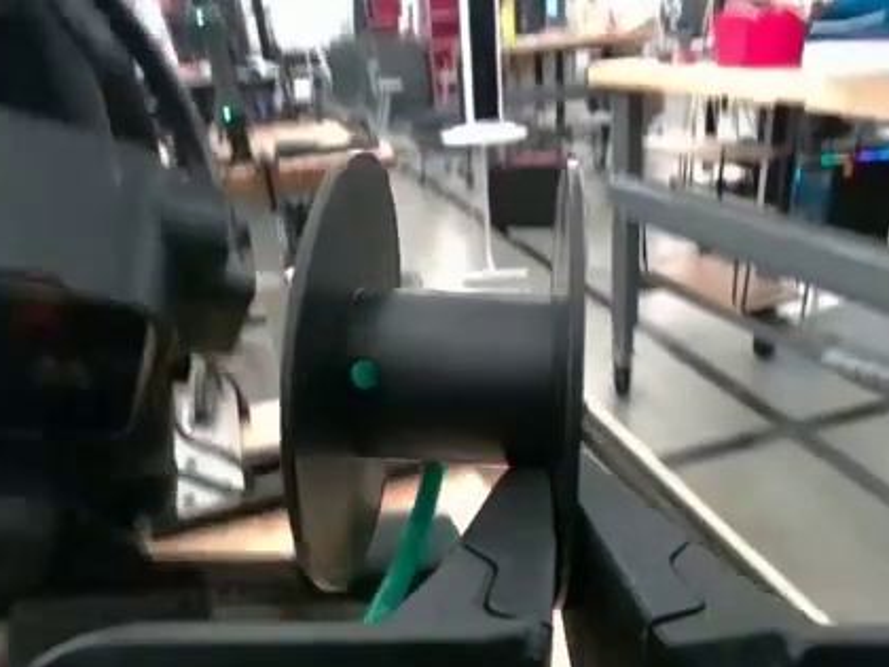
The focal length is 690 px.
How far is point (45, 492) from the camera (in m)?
0.123
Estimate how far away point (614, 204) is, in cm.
196.1
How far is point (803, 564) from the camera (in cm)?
153.3
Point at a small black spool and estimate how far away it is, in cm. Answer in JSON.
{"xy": [428, 373], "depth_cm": 11.1}
